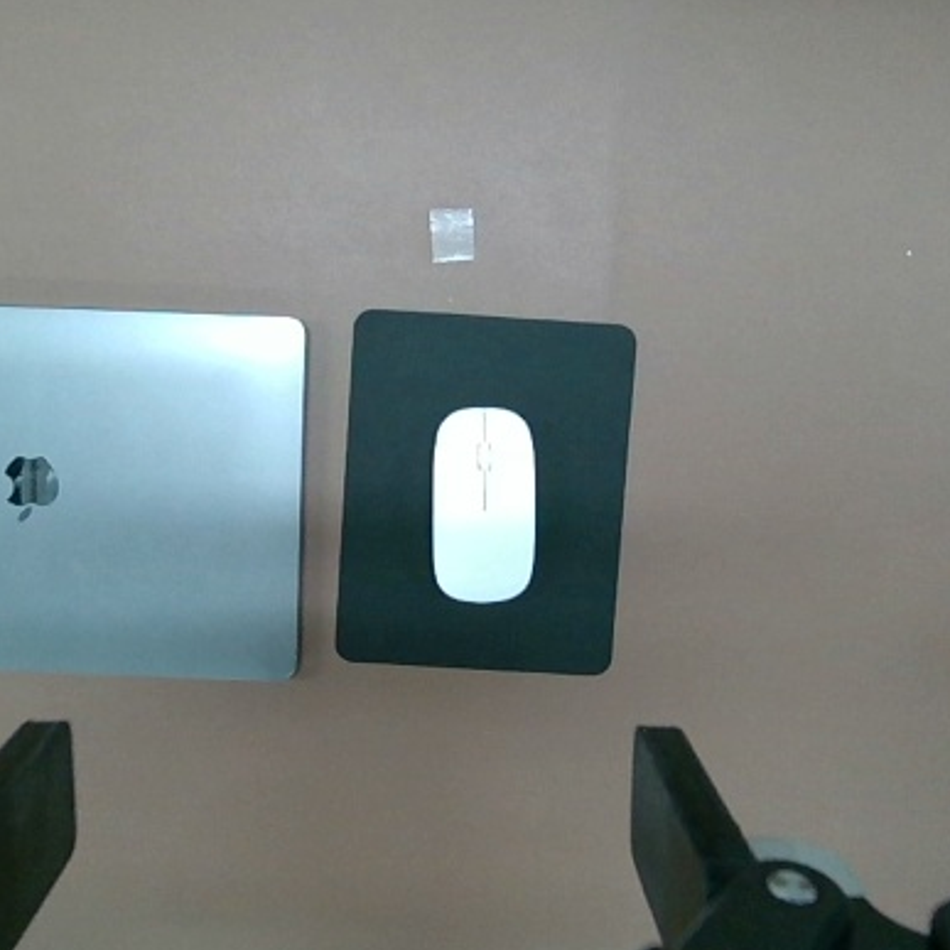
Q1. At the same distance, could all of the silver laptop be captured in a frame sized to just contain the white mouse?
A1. no

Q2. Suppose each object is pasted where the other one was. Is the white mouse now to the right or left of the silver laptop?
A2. left

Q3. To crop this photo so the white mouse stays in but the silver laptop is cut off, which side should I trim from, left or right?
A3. left

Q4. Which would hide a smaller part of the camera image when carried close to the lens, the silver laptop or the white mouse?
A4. the white mouse

